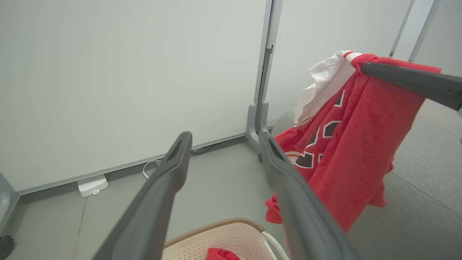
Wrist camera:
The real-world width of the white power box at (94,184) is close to 67 millimetres.
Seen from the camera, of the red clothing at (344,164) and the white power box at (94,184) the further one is the white power box.
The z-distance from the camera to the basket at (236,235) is 447 millimetres.
